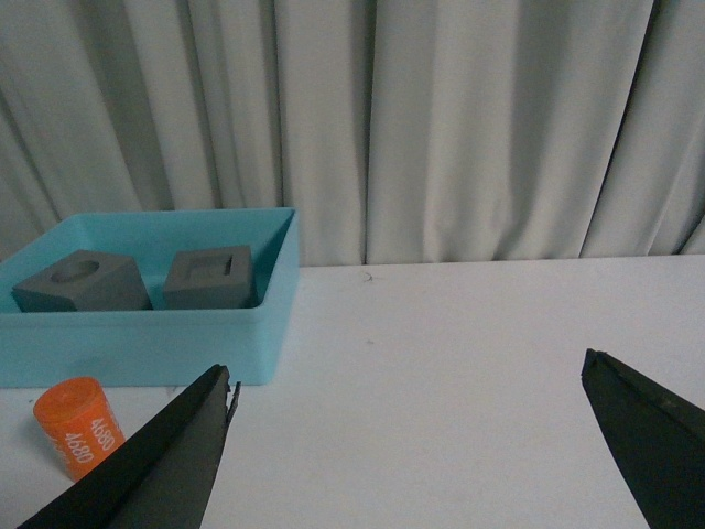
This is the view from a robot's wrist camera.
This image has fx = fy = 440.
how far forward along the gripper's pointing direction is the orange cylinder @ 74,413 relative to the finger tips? 15.7 centimeters
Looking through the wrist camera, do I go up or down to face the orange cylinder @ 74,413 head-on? down
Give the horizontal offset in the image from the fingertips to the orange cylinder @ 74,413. 22.2 centimeters left
